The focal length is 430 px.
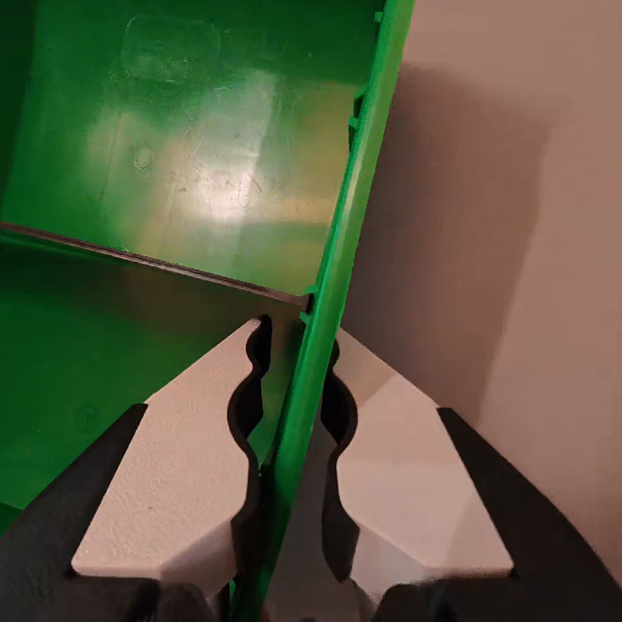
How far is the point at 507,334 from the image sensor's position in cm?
19.9

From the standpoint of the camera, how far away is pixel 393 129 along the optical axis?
0.721 feet

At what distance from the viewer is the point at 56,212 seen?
19.9cm

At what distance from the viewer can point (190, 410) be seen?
0.292 ft

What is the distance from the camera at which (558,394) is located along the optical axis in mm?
192

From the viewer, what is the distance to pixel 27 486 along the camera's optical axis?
7.40 inches

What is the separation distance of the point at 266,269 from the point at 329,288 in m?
0.091

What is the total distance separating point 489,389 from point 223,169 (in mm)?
152

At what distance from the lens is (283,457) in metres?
0.096

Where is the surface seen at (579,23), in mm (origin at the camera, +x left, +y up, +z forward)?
(-116, 122, 213)

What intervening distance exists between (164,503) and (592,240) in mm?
205

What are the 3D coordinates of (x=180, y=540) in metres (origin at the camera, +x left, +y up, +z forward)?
(0.020, -0.036, 0.062)

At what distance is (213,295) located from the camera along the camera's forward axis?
188 millimetres

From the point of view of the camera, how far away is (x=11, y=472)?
7.48 inches

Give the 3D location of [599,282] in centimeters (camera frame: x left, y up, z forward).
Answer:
(-12.3, 0.9, 19.6)
